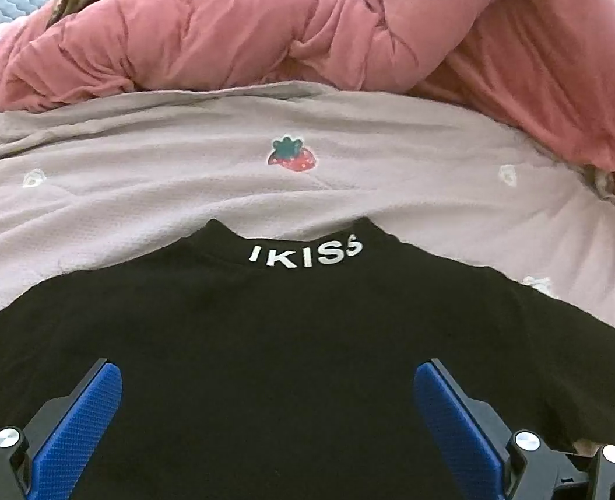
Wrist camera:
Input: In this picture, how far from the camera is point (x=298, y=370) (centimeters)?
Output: ~21.7cm
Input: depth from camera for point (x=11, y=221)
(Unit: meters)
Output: ~0.277m
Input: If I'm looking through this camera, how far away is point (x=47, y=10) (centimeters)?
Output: ~40.9cm
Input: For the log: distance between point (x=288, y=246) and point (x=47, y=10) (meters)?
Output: ~0.629m
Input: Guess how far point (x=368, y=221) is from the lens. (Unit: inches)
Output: ~12.5in
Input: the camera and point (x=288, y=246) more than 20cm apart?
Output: yes
